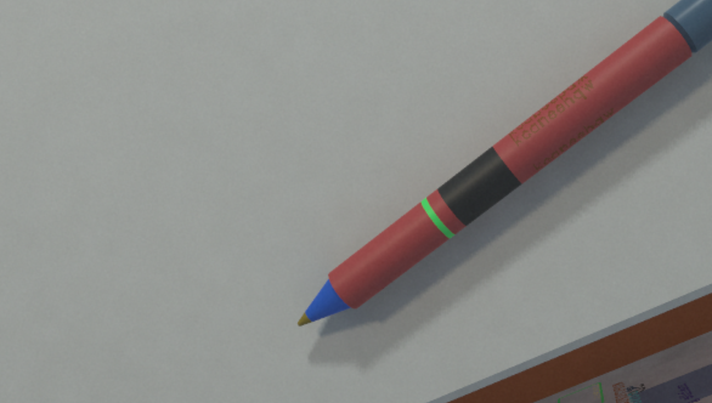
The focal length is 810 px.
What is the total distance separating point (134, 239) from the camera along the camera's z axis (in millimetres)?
189

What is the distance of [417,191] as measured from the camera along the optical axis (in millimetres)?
172

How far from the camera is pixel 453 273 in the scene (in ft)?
0.559

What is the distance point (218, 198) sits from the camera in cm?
18.3

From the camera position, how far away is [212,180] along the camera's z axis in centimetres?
18.4

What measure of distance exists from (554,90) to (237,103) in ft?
0.225

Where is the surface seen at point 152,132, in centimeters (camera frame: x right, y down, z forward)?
(-4.7, -1.6, 18.7)

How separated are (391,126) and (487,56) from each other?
0.080 feet

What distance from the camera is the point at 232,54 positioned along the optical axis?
0.182 meters

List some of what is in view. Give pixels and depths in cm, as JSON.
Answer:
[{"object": "pen", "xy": [529, 148], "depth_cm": 15.7}]

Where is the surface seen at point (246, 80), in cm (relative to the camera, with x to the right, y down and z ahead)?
(-2.4, -2.7, 18.1)

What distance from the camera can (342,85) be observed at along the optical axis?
0.176m

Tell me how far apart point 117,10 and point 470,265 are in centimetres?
10.0

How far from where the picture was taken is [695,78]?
158 mm
